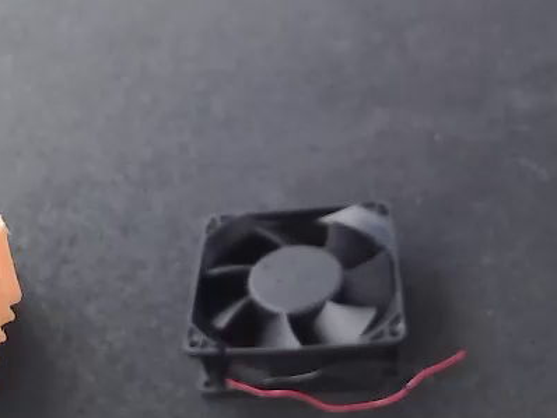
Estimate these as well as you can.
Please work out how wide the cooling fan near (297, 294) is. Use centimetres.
8.9 centimetres
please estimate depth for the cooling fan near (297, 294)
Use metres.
0.322 metres
